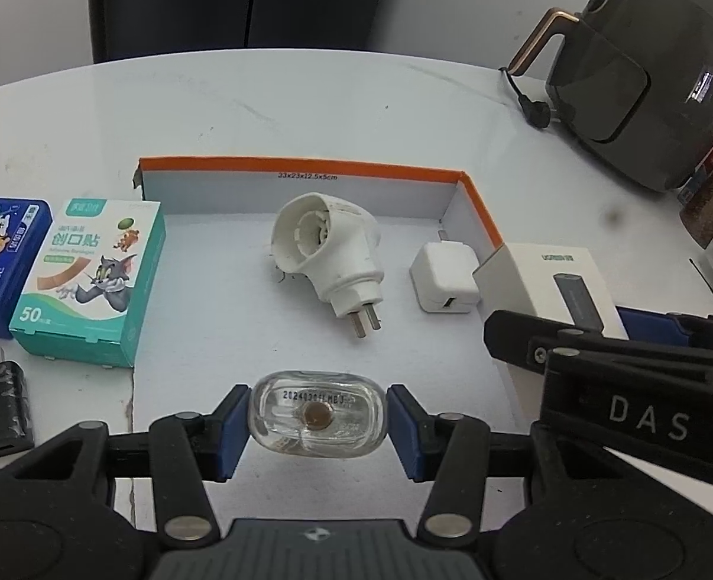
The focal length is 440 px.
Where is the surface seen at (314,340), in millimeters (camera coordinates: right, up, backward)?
(-24, -29, -257)

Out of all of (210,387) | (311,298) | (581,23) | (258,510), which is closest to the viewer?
(258,510)

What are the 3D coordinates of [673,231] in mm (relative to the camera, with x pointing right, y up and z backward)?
(437, 81, -491)

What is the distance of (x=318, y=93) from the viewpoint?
0.429 metres

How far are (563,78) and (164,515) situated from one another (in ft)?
2.081

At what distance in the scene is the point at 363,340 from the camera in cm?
26.5

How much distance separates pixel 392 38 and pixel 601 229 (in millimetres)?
1136

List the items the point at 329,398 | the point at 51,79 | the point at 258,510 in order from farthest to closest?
the point at 51,79 → the point at 258,510 → the point at 329,398

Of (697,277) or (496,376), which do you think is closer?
(496,376)

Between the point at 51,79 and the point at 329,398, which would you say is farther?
the point at 51,79

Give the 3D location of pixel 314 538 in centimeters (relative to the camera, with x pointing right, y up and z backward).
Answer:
(-0.6, -3.6, -5.8)

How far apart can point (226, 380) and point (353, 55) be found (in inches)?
17.79

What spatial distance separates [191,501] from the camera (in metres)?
0.066

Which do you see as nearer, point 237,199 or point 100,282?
point 100,282

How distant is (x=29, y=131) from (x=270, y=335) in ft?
1.007

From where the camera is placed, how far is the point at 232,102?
1.268 feet

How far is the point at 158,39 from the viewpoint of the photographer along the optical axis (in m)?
1.020

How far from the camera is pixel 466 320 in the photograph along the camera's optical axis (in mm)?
294

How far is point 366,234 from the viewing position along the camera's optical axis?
25.3cm

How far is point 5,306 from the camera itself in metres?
0.189

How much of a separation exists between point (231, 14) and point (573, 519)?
1339 mm

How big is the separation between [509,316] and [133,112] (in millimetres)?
370

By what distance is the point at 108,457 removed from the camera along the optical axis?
0.272ft
